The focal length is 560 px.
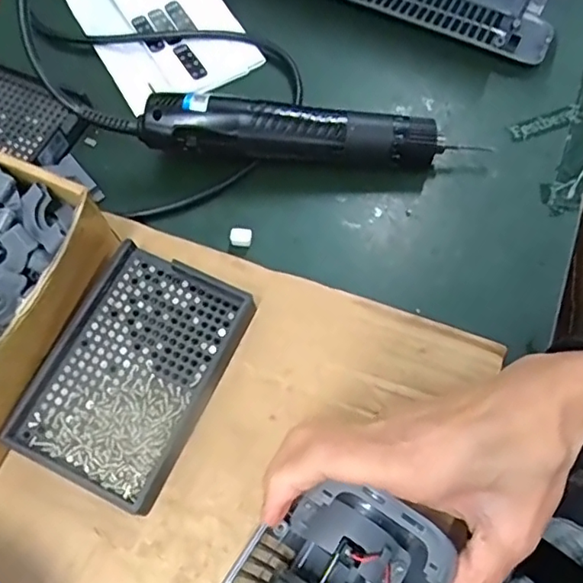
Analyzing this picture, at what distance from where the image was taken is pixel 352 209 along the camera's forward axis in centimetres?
39.0

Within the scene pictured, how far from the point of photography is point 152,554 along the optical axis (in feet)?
0.988

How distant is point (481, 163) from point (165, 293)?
24.0 centimetres

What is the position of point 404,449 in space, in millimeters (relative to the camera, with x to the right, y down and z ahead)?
(48, 67, 236)

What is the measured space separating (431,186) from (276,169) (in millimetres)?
110

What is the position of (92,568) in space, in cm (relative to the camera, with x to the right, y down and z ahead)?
(-10.6, 14.8, 29.8)

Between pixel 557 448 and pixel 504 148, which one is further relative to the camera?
pixel 504 148

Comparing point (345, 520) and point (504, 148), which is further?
point (504, 148)

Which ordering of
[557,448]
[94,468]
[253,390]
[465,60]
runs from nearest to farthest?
[557,448], [94,468], [253,390], [465,60]

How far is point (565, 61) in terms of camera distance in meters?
0.435

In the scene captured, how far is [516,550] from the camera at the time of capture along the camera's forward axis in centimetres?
23.9

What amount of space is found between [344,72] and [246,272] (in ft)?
0.618

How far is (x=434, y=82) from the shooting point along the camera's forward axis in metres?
0.431

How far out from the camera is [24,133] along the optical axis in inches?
15.54

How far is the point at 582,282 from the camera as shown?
599 mm

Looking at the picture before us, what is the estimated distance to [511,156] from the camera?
40.2 cm

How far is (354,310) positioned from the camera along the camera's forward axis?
0.354 meters

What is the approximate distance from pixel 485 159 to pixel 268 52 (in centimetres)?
18.5

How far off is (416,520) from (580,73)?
1.229ft

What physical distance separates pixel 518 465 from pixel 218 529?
16.5 centimetres

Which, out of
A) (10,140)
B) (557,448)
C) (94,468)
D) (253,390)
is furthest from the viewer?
(10,140)

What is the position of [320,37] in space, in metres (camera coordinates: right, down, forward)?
(0.023, -0.203, 0.445)

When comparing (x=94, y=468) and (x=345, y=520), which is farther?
(x=94, y=468)
